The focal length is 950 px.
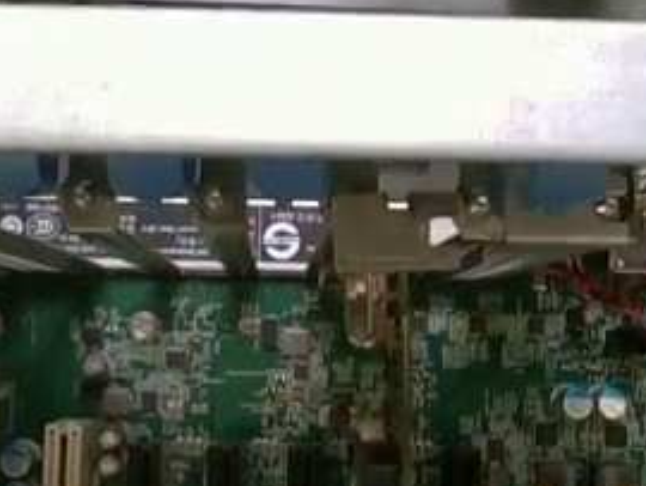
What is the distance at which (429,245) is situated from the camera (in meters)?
0.15

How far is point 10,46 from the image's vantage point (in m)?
0.10

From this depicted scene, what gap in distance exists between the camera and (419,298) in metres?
0.26

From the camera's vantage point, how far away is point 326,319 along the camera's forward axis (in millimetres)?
255

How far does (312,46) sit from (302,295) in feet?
0.51

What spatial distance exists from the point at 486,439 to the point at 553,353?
0.097 feet

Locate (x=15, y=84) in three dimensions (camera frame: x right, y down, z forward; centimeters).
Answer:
(-3.4, -1.8, 10.3)

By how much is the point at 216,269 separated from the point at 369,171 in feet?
0.36

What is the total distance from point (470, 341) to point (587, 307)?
3.2 cm

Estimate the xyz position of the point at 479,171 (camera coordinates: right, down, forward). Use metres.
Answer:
(0.024, -0.011, 0.147)

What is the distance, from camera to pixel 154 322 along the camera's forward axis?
0.826ft

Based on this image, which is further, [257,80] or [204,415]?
[204,415]

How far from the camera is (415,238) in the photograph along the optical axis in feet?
0.48

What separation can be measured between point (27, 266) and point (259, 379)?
68 millimetres

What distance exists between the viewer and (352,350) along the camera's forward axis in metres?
0.26

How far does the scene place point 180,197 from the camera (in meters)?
0.14

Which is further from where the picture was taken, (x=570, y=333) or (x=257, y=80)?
(x=570, y=333)

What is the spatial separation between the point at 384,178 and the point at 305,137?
40mm

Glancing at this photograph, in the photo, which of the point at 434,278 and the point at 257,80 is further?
the point at 434,278

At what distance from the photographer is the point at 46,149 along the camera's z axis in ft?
0.34

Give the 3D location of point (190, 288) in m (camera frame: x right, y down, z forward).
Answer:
(-0.036, 0.012, 0.254)
